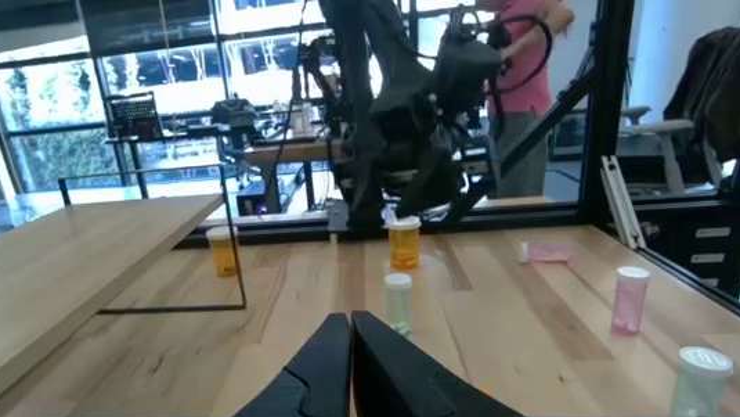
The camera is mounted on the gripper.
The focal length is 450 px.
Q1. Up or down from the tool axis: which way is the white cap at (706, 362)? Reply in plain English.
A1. In the gripper's own frame, the vertical direction toward the white cap at (706, 362) is down.

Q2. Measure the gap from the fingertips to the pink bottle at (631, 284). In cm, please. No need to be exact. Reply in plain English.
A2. From the end effector fingertips to the pink bottle at (631, 284) it is 42 centimeters.

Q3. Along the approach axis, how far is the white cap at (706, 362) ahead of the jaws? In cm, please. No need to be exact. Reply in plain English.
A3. The approach-axis offset between the TCP and the white cap at (706, 362) is 15 centimeters.

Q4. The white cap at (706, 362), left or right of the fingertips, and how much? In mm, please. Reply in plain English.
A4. For the fingers to line up with the white cap at (706, 362), the hand should shift 247 millimeters to the right.

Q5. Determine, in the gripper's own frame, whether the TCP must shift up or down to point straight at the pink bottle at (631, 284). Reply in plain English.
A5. To aim directly at the pink bottle at (631, 284), the end effector must shift, in its own frame, down.

